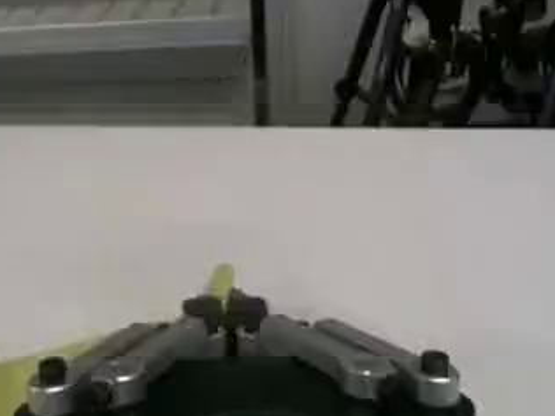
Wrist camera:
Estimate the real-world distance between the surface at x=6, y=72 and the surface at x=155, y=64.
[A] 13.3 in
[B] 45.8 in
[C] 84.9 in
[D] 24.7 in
[A] 13.3 in

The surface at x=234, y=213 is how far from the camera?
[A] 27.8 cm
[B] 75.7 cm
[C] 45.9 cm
[A] 27.8 cm

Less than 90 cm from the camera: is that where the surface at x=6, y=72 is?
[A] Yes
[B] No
[B] No

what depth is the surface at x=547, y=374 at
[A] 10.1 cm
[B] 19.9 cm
[B] 19.9 cm

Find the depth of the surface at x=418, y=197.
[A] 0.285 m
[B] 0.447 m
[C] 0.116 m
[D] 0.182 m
[A] 0.285 m

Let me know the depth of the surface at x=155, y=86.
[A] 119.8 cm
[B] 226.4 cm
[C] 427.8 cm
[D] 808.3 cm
[A] 119.8 cm

